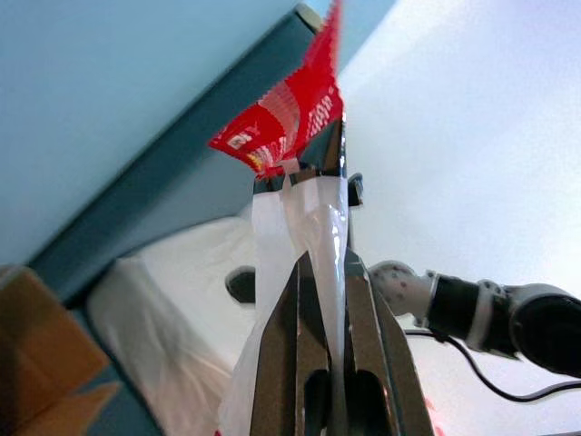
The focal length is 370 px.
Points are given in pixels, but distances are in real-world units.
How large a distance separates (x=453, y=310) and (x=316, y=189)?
302mm

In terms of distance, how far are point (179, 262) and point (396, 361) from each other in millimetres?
855

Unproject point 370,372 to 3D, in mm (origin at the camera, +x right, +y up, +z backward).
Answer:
(14, -27, -65)

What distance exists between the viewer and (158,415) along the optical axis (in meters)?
0.729

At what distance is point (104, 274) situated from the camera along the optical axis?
2.608 feet

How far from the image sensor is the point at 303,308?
2.96 inches

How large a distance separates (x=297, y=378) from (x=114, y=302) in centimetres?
82.2

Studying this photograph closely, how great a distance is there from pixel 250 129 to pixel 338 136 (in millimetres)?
58

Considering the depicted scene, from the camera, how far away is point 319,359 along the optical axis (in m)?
0.067

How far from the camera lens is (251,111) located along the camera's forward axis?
0.143 m

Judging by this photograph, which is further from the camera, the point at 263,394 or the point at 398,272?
the point at 398,272

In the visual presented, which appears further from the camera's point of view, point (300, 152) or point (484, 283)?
point (484, 283)

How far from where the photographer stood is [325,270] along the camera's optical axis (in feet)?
0.259

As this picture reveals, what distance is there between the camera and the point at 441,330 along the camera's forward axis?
13.57 inches

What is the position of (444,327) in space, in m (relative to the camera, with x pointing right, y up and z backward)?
(0.139, -0.102, -0.342)

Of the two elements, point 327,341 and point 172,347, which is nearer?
point 327,341

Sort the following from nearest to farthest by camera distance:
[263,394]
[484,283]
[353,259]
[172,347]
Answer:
[263,394] → [353,259] → [484,283] → [172,347]

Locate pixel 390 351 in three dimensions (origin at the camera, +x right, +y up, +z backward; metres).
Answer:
(0.018, -0.025, -0.068)

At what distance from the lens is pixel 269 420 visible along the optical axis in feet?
0.202

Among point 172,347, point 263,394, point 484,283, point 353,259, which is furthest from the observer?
point 172,347

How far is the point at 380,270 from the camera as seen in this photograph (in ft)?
1.232

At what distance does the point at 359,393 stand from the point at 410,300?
305mm
